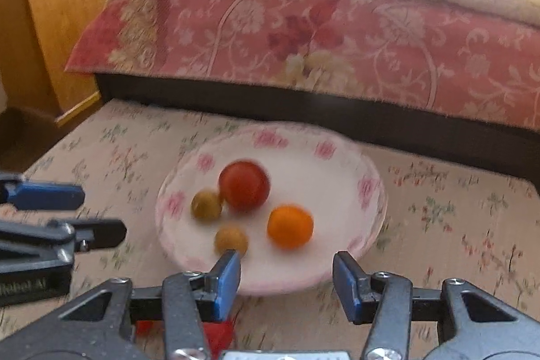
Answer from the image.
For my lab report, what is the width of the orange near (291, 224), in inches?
1.3
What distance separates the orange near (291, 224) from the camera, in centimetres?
23.2
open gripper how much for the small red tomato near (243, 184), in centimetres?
4.0
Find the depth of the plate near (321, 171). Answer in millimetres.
297
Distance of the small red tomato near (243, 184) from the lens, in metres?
0.255
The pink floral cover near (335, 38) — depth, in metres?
0.300
